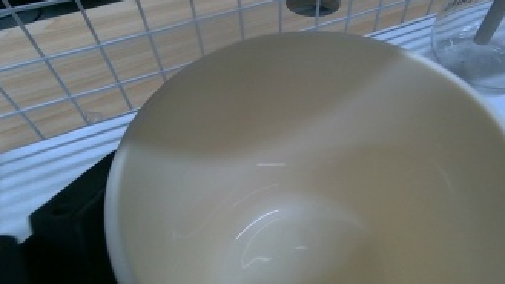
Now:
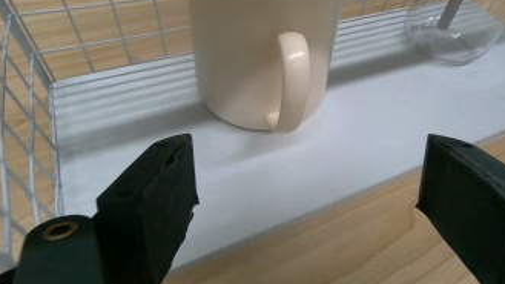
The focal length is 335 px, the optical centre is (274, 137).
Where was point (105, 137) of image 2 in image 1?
hidden
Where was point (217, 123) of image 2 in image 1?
hidden
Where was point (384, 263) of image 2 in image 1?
out of view
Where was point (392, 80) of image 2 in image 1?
hidden
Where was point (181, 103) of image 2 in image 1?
hidden
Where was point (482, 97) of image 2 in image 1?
out of view
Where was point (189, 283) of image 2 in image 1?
out of view
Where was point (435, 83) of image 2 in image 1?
hidden
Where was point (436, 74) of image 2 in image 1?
hidden
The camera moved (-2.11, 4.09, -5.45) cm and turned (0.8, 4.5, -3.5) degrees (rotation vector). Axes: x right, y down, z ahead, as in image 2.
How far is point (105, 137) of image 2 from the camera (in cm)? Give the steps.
In image 1: hidden, so can't triangulate
Depth by eye ≈ 19.6 cm
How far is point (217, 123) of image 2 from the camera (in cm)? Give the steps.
In image 1: hidden, so can't triangulate
Depth by eye ≈ 20.9 cm
